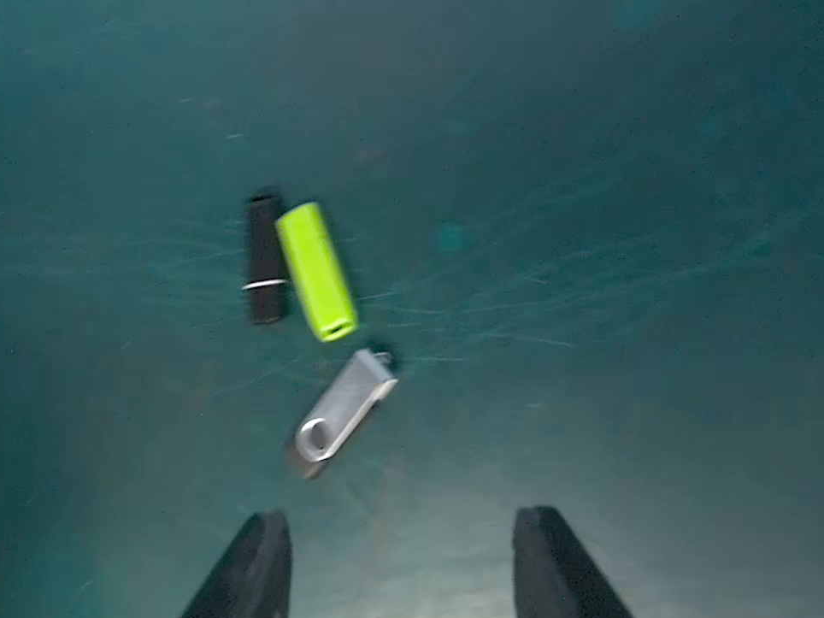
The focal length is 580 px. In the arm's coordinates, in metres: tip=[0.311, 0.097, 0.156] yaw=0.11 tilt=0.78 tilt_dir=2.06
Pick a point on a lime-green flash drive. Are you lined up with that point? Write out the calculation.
Lime-green flash drive: pixel (316, 272)
Spot straight below the gripper: (512, 462)
Offset right in the image ≈ -0.084 m
Offset up in the image ≈ 0.075 m
Image right, in the arm's axes = (cos(yaw), sin(yaw)) = (cos(0.11), sin(0.11)) = (0.994, 0.110)
Image up, in the arm's axes = (-sin(yaw), cos(yaw)) = (-0.110, 0.994)
Move = offset right × image right + offset up × image up = -0.084 × (0.994, 0.110) + 0.075 × (-0.110, 0.994) = (-0.092, 0.065) m
New position = tip + move = (0.311, 0.097) + (-0.092, 0.065) = (0.219, 0.162) m
Distance to move = √((-0.092)² + 0.065²) = 0.113 m
Lined up (within 0.02 m)? 0.113 ≥ 0.02, so no
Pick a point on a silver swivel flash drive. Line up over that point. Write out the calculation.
Silver swivel flash drive: pixel (342, 417)
Spot straight below the gripper: (512, 462)
Offset right in the image ≈ -0.073 m
Offset up in the image ≈ 0.014 m
Image right, in the arm's axes = (cos(yaw), sin(yaw)) = (cos(0.11), sin(0.11)) = (0.994, 0.110)
Image up, in the arm's axes = (-sin(yaw), cos(yaw)) = (-0.110, 0.994)
Move = offset right × image right + offset up × image up = -0.073 × (0.994, 0.110) + 0.014 × (-0.110, 0.994) = (-0.074, 0.006) m
New position = tip + move = (0.311, 0.097) + (-0.074, 0.006) = (0.237, 0.103) m
Distance to move = √((-0.074)² + 0.006²) = 0.074 m
Lined up already (within 0.02 m)? 0.074 ≥ 0.02, so no
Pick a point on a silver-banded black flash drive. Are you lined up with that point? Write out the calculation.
Silver-banded black flash drive: pixel (265, 259)
Spot straight below the gripper: (512, 462)
Offset right in the image ≈ -0.113 m
Offset up in the image ≈ 0.082 m
Image right, in the arm's axes = (cos(yaw), sin(yaw)) = (cos(0.11), sin(0.11)) = (0.994, 0.110)
Image up, in the arm's axes = (-sin(yaw), cos(yaw)) = (-0.110, 0.994)
Move = offset right × image right + offset up × image up = -0.113 × (0.994, 0.110) + 0.082 × (-0.110, 0.994) = (-0.121, 0.069) m
New position = tip + move = (0.311, 0.097) + (-0.121, 0.069) = (0.190, 0.166) m
Distance to move = √((-0.121)² + 0.069²) = 0.139 m
Lined up (within 0.02 m)? 0.139 ≥ 0.02, so no
